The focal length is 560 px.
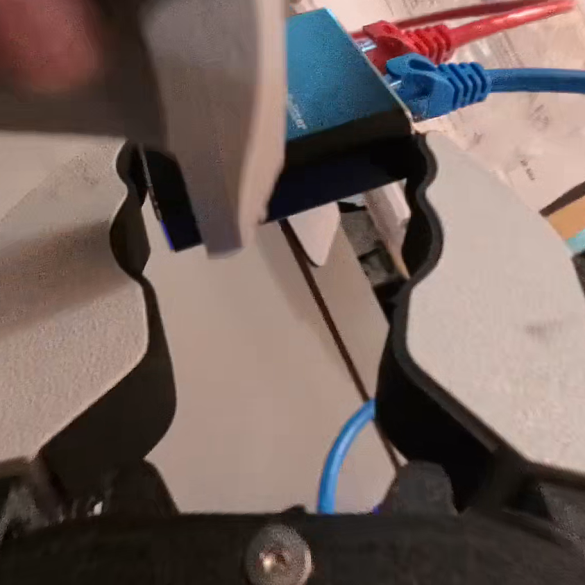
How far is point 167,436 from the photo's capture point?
0.27 metres

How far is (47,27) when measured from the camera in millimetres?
51

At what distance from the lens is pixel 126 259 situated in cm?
9.2

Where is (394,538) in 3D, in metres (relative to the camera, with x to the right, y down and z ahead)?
(0.009, 0.021, 0.058)

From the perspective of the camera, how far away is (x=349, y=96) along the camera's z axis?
11.6cm

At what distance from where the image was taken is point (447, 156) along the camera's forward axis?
11.2 centimetres

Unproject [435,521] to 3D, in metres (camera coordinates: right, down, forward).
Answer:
(0.013, 0.020, 0.059)

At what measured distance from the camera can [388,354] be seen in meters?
0.08

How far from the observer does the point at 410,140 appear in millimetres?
117

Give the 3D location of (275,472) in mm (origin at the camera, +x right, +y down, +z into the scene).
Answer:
(-10, 95, 346)

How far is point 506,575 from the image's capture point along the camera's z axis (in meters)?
0.06

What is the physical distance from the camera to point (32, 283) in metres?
0.08
